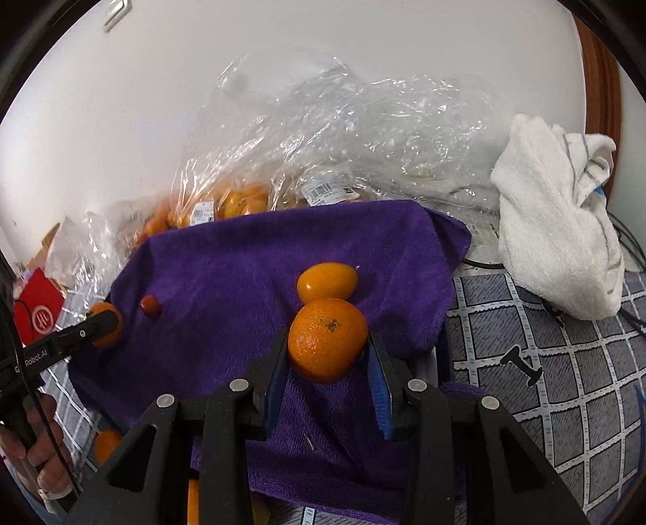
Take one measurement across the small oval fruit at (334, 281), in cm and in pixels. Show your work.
True span ≈ 4.2 cm
Endpoints: (296, 286), (358, 278)
Span in the image = √((358 - 296)² + (286 - 278)²) = 63 px
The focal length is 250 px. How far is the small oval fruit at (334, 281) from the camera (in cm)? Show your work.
Distance = focal length · true span / span in the image = 250 · 4.2 / 63 = 16.7 cm
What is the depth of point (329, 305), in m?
0.11
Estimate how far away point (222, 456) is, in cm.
4.5
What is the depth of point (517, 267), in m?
0.14
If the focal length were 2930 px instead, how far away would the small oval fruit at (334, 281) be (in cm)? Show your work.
Distance = focal length · true span / span in the image = 2930 · 4.2 / 63 = 195.3 cm
